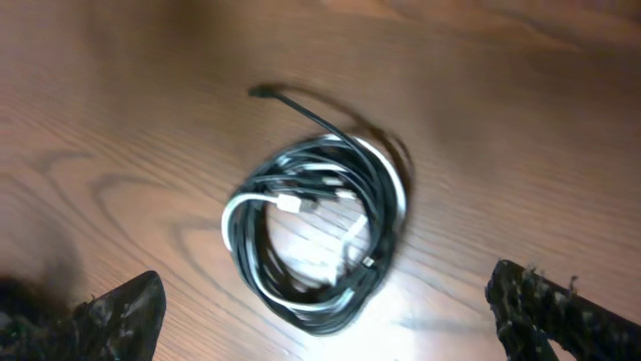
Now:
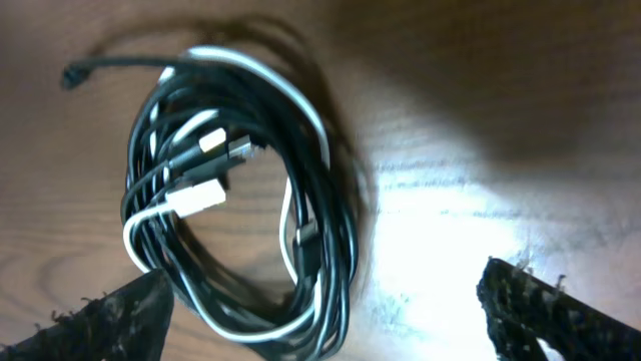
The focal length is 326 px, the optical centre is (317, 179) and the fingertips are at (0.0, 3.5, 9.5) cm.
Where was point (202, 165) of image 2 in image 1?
[313, 190]
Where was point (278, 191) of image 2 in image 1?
[348, 227]
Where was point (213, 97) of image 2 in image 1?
[349, 163]
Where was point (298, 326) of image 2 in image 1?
[311, 311]
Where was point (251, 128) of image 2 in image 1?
[358, 189]
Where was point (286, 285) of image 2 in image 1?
[313, 282]
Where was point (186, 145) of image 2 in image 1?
[312, 175]
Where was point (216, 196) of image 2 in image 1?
[305, 209]
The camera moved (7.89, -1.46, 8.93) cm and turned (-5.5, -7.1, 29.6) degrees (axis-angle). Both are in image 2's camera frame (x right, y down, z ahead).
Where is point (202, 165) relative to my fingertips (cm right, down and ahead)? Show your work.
Match in image 1: (313, 190)
Lens distortion: small
Corrected for the turn = (313, 190) rotated by (5.5, 7.1, -29.6) degrees = (350, 150)
Shift in x = 350 - 202 = 148 px
Pixels from centre = 350 - 317 = 33 px
Depth = (focal length · move right - pixels from centre · move ahead) / shift = (326 · 7.89 - 33 · 8.93) / 148 = (2572.14 - 294.69) / 148 = 2277.45 / 148 = 15.4 cm
Right of the camera = (x - centre x) · depth / focal length = (202 - 317) · 15.4 / 326 = -5.4 cm
Down from the camera = (y - centre y) · depth / focal length = (165 - 179) · 15.4 / 326 = -0.7 cm
From the fingertips = (right, down, depth) - fingertips = (-5.4, -0.7, 15.4) - (0.0, 3.5, 9.5) = (-5.4, -4.2, 5.9) cm
Is that point where the fingertips would close? no
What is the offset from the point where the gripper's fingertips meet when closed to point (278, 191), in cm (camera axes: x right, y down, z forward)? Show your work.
Match in image 1: (348, 227)
Lens distortion: small
Corrected for the turn = (348, 227) rotated by (5.5, 7.1, -29.6) degrees = (400, 165)
Shift in x = 400 - 278 = 122 px
Pixels from centre = 400 - 317 = 83 px
Depth = (focal length · move right - pixels from centre · move ahead) / shift = (326 · 7.89 - 83 · 8.93) / 122 = (2572.14 - 741.19) / 122 = 1830.95 / 122 = 15.0 cm
Right of the camera = (x - centre x) · depth / focal length = (278 - 317) · 15.0 / 326 = -1.8 cm
Down from the camera = (y - centre y) · depth / focal length = (191 - 179) · 15.0 / 326 = 0.6 cm
From the fingertips = (right, down, depth) - fingertips = (-1.8, 0.6, 15.0) - (0.0, 3.5, 9.5) = (-1.8, -2.9, 5.5) cm
Is that point where the fingertips would close? no
